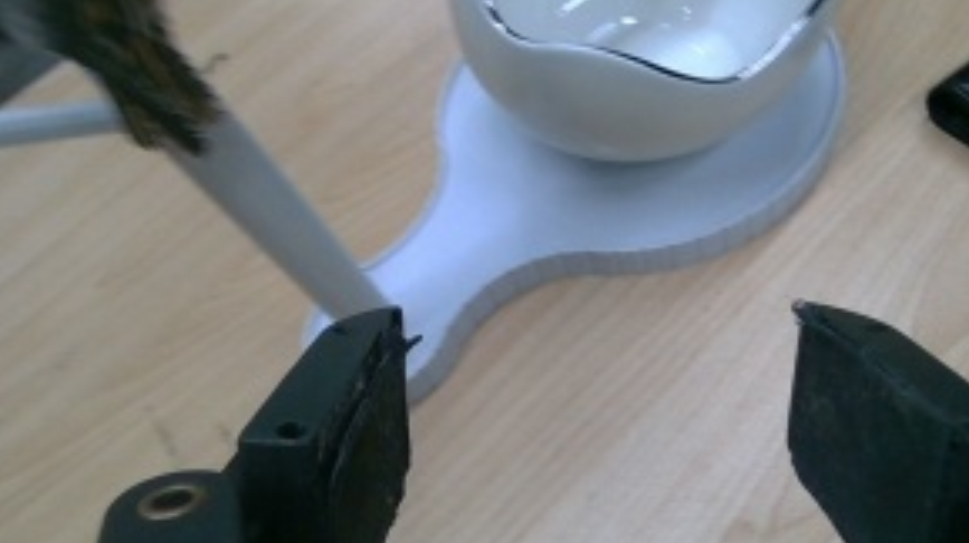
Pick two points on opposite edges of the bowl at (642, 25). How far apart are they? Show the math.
True span ≈ 11.7 cm
Edge pixels: (461, 38), (823, 38)
Span in pixels = 823 - 461 = 362 px
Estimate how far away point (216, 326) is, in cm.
30.7
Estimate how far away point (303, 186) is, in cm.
33.5
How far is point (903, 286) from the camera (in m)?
0.247
